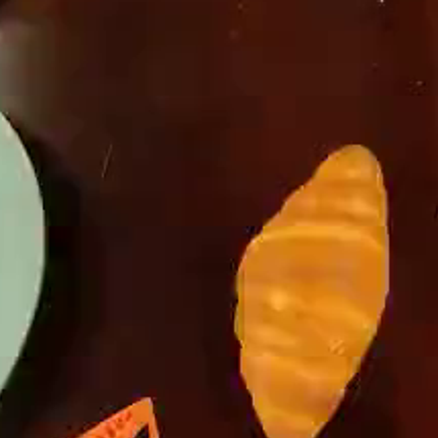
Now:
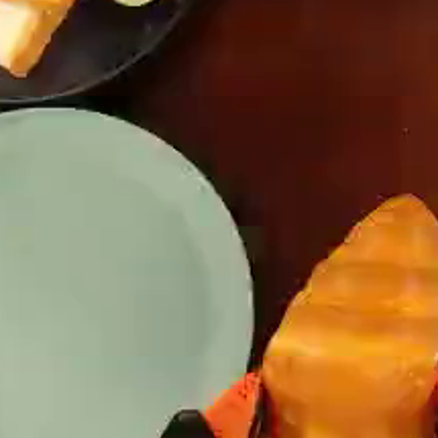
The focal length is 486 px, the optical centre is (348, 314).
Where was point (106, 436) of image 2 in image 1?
out of view
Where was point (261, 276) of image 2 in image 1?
[70, 212]
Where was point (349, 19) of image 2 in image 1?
out of view
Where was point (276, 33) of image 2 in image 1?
out of view
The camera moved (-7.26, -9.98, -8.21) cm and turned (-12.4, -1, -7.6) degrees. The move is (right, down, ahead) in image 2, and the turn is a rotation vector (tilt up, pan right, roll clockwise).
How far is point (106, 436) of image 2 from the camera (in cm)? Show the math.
In image 1: out of view, so can't triangulate
Depth by eye ≈ 30.9 cm
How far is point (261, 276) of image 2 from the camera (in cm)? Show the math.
In image 1: (70, 212)
Lens distortion: small
Without the rotation = (70, 212) rotated by (12.4, 1, 7.6) degrees = (83, 58)
Shift in y = 58 − 276 = -218 px
Pixels from centre = 58 − 314 = -256 px
Depth = (focal length × move down − pixels from centre × move ahead) ÷ shift = (486 × (-9.98) − (-256) × (-8.21)) ÷ (-218) = (-4850.28 − 2101.76) ÷ (-218) = -6952.04 ÷ (-218) = 31.9 cm
